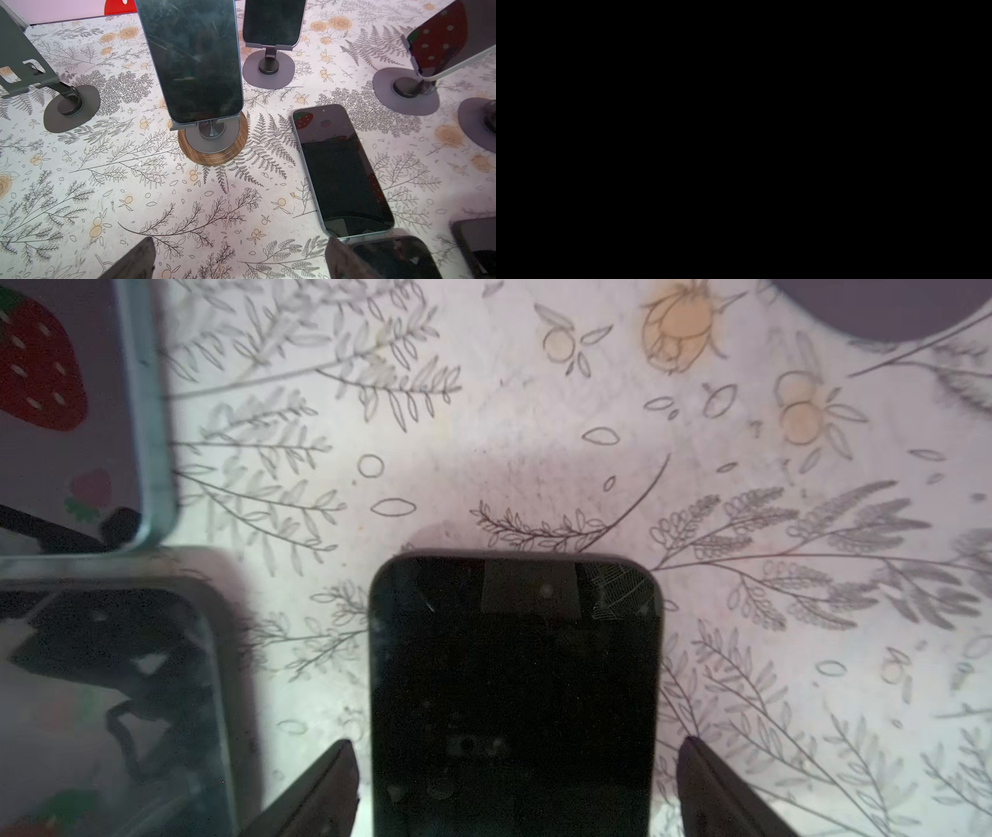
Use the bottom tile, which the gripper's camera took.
[request] Tell me how the hand must move, in its own frame, to be at the black phone @ <513, 683>. (in centimeters)
[reply] right: 0.0, then up: 1.4, then forward: 0.9
